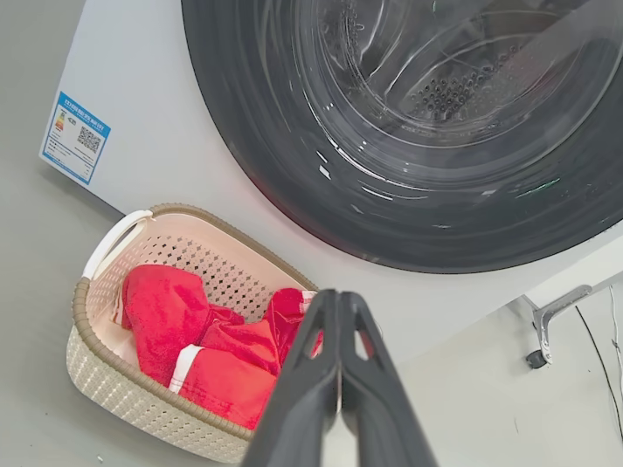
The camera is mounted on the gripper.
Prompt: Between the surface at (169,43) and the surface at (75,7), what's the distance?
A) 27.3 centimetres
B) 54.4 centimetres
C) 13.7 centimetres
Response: B) 54.4 centimetres

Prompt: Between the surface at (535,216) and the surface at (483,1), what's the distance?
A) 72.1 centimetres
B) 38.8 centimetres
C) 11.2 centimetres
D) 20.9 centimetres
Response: D) 20.9 centimetres

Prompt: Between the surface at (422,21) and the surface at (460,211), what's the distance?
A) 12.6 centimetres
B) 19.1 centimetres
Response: B) 19.1 centimetres

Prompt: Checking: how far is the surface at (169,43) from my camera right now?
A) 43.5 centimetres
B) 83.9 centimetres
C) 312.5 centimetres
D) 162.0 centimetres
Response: A) 43.5 centimetres

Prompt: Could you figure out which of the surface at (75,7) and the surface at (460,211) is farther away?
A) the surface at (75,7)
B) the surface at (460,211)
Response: A) the surface at (75,7)

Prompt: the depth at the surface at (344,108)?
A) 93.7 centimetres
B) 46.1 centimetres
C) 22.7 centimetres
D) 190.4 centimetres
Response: B) 46.1 centimetres

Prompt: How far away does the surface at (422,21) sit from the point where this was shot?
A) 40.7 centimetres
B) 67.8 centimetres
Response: A) 40.7 centimetres

